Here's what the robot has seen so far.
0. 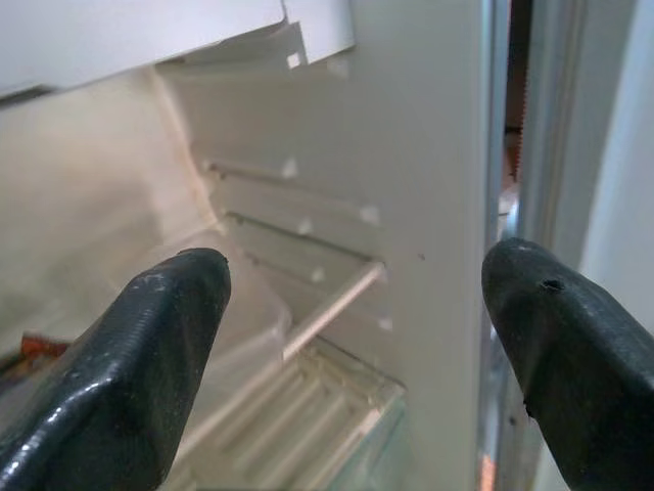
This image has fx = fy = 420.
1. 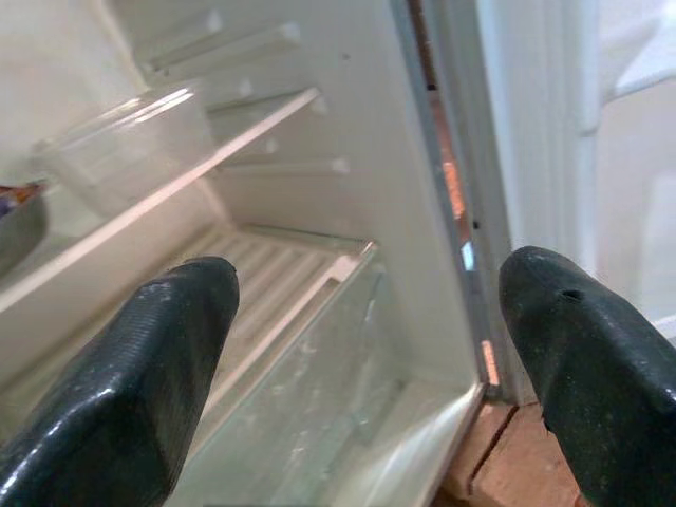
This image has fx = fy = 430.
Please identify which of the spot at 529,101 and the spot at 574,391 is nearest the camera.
spot at 574,391
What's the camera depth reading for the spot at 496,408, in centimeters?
54.2
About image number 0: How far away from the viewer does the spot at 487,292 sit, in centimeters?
9.7
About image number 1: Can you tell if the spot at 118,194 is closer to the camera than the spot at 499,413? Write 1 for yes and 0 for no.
1
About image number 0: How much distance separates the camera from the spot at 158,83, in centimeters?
43.1
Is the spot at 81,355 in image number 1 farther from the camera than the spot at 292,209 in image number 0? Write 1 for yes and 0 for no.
0
